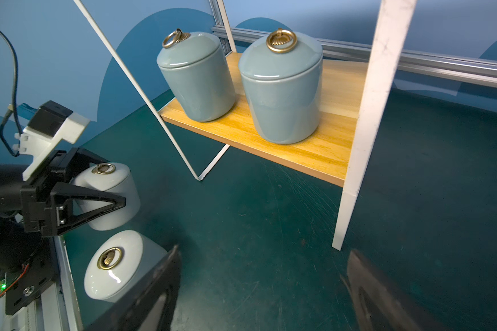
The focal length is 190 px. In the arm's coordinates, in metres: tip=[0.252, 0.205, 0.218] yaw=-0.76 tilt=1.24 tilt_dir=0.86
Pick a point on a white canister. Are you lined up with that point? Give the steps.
White canister: pixel (110, 183)
Where the gripper would land, going straight down: (287, 320)
Offset right in the picture: about -0.230 m
Offset up in the picture: about 0.133 m
Picture right, in the arm's axes = (cos(yaw), sin(yaw)) = (cos(-0.76), sin(-0.76)) = (0.725, -0.689)
Picture up, in the arm's axes = (-sin(yaw), cos(yaw)) = (0.689, 0.725)
Move = offset right * picture right + offset up * picture up = -0.230 * (0.725, -0.689) + 0.133 * (0.689, 0.725) = (-0.075, 0.255) m
New position = tip + move = (0.252, 0.205) + (-0.075, 0.255) = (0.177, 0.460) m
Distance to move = sqrt((-0.075)^2 + 0.255^2) = 0.266 m
Lined up (within 0.02 m)? 0.266 >= 0.02, so no
